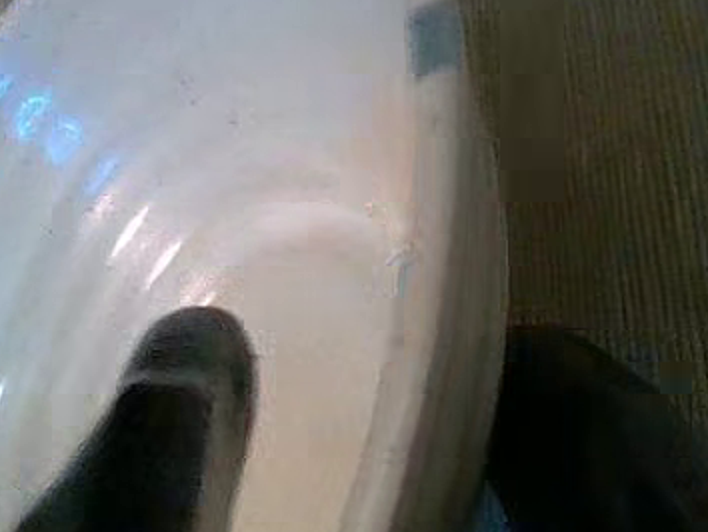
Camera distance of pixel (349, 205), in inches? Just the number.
6
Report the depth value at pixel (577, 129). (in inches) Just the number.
5
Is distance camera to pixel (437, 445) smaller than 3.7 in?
yes
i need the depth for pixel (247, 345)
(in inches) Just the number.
4
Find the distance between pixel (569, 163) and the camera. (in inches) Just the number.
5
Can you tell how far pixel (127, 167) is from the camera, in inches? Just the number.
7
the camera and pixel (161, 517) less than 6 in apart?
yes
